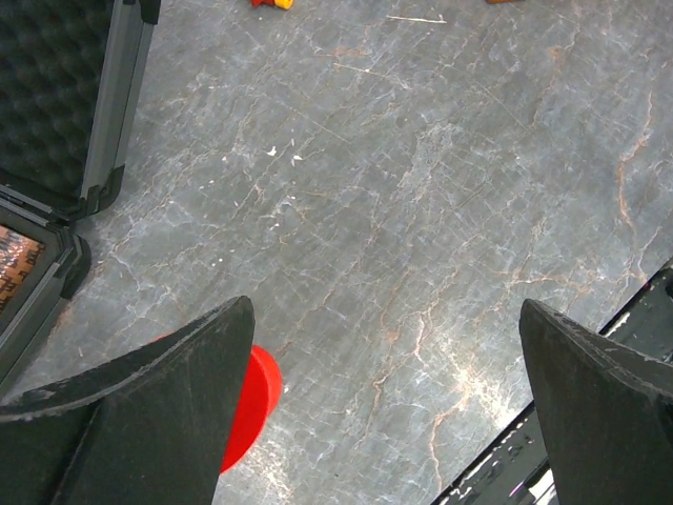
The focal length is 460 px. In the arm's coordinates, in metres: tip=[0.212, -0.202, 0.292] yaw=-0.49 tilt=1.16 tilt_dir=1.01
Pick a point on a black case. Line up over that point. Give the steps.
Black case: pixel (41, 57)
Going straight down, the gripper lands at: (345, 355)
Error right in the picture ≈ -0.229 m
Error up in the picture ≈ 0.204 m
Picture right, in the arm's axes = (cos(yaw), sin(yaw)) = (cos(-0.49), sin(-0.49)) = (0.882, -0.471)
Picture up, in the arm's axes = (-sin(yaw), cos(yaw)) = (0.471, 0.882)
Move = error right * picture right + error up * picture up = -0.229 * (0.882, -0.471) + 0.204 * (0.471, 0.882) = (-0.106, 0.288) m
New position = tip + move = (0.212, -0.202) + (-0.106, 0.288) = (0.106, 0.086) m
Length of the move = sqrt((-0.106)^2 + 0.288^2) = 0.307 m
Lined up already (within 0.02 m)? 0.307 >= 0.02, so no
